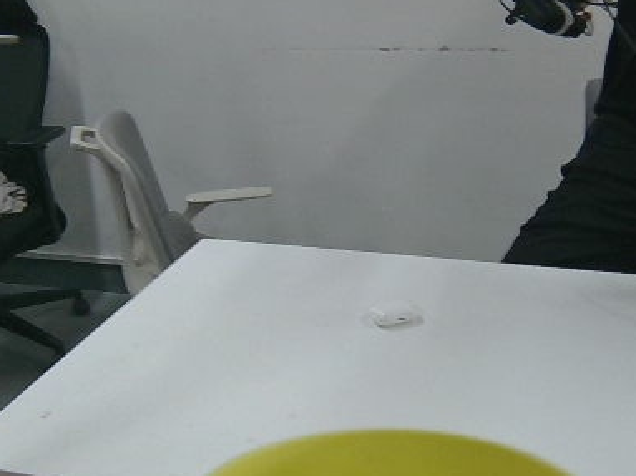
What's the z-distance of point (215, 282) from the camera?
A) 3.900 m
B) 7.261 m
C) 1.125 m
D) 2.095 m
C)
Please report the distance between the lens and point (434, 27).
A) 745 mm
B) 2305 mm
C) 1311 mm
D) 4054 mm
B)
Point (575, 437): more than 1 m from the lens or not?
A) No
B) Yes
A)
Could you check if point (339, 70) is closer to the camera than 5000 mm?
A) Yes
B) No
A)
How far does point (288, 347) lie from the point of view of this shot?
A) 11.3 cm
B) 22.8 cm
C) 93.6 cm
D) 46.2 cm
C)
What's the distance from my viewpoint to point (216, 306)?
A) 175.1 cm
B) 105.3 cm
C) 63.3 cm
B)
